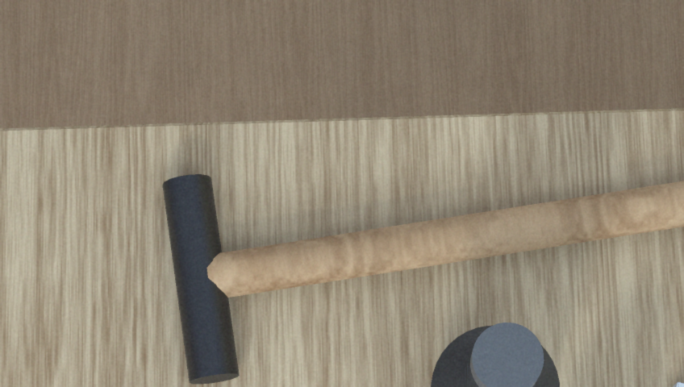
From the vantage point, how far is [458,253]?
102.5 centimetres

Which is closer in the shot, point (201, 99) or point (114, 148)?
point (114, 148)

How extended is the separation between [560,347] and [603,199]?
8.3cm

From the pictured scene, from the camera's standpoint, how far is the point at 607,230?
102.7cm

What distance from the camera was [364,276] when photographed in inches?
40.59

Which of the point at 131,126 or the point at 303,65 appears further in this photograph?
the point at 303,65

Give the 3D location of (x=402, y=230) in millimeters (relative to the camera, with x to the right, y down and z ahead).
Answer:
(33, 20, 1027)

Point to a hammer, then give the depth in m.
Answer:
(370,252), 1.022 m

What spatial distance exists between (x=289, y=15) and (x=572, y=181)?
0.966 m

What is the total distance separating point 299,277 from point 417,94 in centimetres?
95.6

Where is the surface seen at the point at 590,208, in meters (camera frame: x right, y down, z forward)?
(0.133, 0.008, 1.025)

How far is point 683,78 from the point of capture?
1.961 meters

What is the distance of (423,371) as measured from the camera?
1.032 m

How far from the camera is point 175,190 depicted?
103.3cm

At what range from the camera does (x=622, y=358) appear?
103.1cm

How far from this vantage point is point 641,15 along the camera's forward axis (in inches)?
77.88

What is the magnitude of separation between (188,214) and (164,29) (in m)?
0.980
